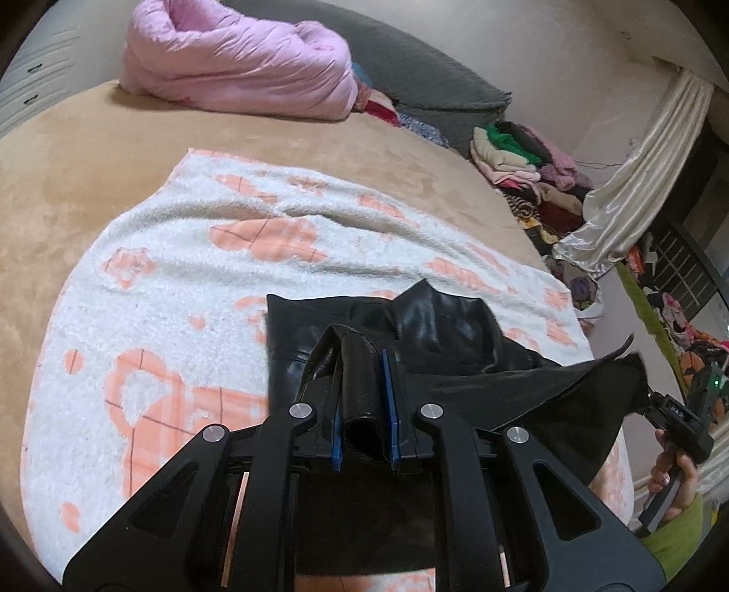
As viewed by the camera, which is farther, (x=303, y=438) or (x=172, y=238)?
(x=172, y=238)

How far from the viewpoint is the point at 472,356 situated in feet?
1.106

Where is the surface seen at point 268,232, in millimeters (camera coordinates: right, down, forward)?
(-119, -70, 332)

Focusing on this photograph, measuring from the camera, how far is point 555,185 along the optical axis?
141.0cm

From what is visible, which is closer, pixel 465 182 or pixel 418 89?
pixel 465 182

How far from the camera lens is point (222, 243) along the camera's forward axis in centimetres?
29.2

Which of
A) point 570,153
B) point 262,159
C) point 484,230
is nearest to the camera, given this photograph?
point 262,159

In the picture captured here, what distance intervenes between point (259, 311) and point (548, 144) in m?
2.040

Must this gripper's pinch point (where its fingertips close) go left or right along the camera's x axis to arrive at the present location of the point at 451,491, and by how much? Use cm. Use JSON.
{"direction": "right", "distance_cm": 1.9}

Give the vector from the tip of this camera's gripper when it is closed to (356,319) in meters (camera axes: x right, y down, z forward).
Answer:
(-0.007, -0.002, 0.167)

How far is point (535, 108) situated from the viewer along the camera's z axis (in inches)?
63.61

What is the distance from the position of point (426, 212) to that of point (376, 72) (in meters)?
1.423

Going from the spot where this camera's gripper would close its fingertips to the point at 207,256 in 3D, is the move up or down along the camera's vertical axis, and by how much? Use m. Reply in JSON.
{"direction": "up", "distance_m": 0.070}

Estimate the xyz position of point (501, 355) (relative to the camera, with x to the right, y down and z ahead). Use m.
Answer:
(0.189, 0.091, 0.344)

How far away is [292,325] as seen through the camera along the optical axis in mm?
229

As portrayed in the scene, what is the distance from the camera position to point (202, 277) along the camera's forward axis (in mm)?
254

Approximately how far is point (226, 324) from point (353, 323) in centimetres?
12.9

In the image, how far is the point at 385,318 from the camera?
31.7 cm

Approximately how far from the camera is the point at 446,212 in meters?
0.712

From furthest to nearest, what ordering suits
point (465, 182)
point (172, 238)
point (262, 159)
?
point (465, 182) > point (262, 159) > point (172, 238)

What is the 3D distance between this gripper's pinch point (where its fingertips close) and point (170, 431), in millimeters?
163

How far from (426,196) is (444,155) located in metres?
0.804

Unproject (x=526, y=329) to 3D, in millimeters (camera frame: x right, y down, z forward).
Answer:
(321, 79, 487)

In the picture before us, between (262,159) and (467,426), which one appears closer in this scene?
(467,426)

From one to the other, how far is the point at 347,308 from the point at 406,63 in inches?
73.37

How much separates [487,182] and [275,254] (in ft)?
4.790

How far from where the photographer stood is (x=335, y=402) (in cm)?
8.4
